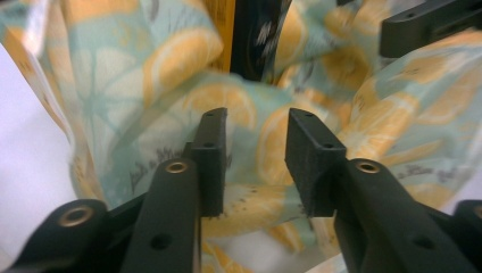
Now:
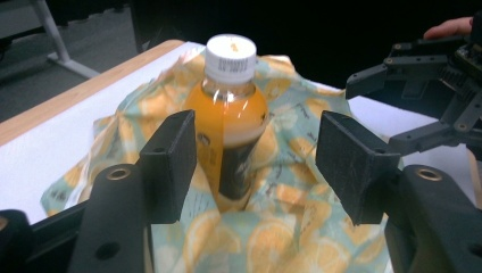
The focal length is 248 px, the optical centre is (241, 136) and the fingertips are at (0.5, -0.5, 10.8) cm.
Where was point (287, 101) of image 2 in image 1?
out of view
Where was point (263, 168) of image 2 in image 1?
[288, 67]
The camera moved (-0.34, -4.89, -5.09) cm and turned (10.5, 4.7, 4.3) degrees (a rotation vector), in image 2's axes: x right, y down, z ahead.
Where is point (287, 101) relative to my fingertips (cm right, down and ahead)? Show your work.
Same point in image 1: out of view, so can't triangulate
Estimated depth ≈ 27.0 cm
Right of the camera = (x - centre x) · depth / focal length = (287 - 241) · 27.0 / 248 = 5.0 cm
Down from the camera = (y - centre y) · depth / focal length = (101 - 136) · 27.0 / 248 = -3.8 cm
Offset = (right, down, depth) - fingertips = (5.0, -3.8, 27.0) - (0.5, -0.5, 10.8) = (4.5, -3.3, 16.2) cm
Between the fingers? no
